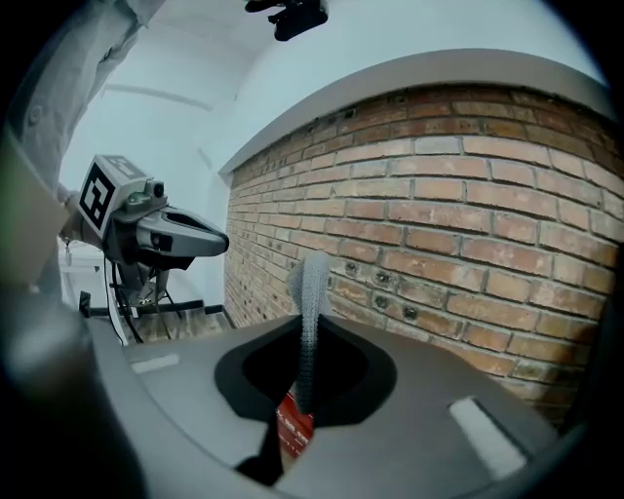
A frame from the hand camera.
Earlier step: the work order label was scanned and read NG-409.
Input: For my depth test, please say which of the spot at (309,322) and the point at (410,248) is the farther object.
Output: Of the spot at (309,322) and the point at (410,248), the more remote from the camera is the point at (410,248).
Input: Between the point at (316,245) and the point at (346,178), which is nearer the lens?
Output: Of the point at (346,178) and the point at (316,245), nearest the camera position is the point at (346,178).
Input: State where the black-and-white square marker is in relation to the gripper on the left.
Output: The marker is on a cube mounted on the gripper at the left.
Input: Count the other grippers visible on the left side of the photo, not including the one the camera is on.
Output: There is one other gripper on the left.
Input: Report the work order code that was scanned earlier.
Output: The work order code scanned earlier was NG-409.
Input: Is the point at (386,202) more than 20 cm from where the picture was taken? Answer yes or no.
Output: Yes
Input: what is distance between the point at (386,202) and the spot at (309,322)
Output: The actual distance between the point at (386,202) and the spot at (309,322) is close to 35.7 cm.
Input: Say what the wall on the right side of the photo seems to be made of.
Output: Bricks and mortar
